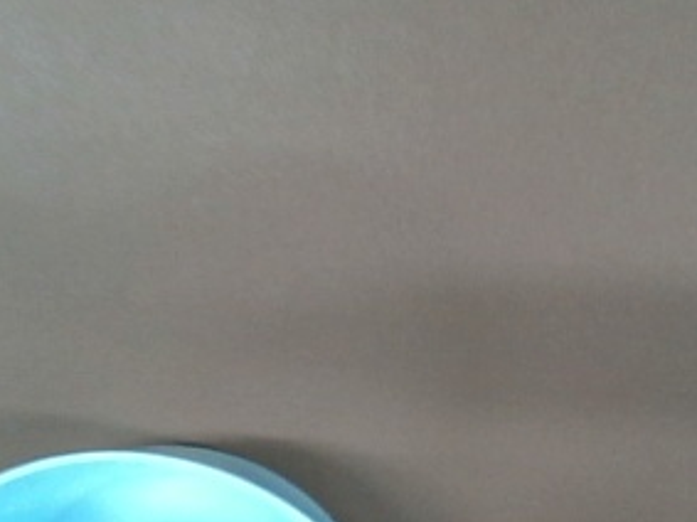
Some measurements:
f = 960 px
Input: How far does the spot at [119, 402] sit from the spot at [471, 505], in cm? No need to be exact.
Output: 9 centimetres
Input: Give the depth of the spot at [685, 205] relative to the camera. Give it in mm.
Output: 216 millimetres
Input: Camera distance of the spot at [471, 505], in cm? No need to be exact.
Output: 22 centimetres
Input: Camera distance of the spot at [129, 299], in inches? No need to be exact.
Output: 9 inches
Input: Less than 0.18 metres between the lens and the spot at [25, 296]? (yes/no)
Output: no
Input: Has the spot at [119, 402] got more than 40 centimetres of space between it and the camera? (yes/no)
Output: no
